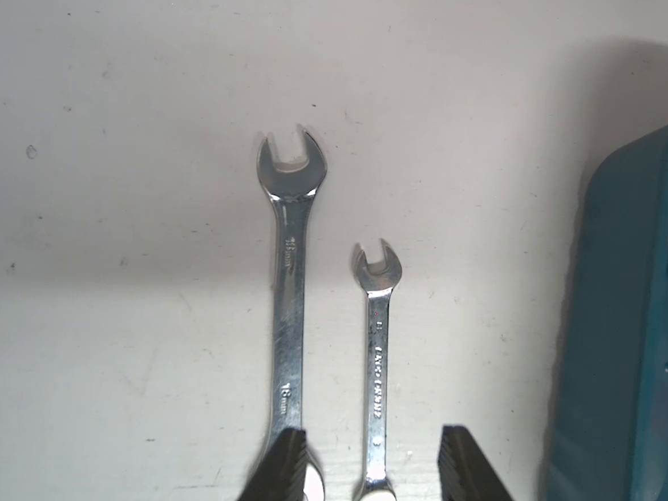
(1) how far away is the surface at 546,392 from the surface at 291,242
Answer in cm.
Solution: 15.3 centimeters
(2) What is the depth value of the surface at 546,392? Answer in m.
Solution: 0.196 meters
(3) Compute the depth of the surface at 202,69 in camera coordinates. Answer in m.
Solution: 0.190 meters
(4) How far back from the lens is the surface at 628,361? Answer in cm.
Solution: 14.3 centimeters
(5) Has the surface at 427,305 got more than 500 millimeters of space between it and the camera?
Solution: no
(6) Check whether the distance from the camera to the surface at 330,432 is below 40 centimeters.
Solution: yes
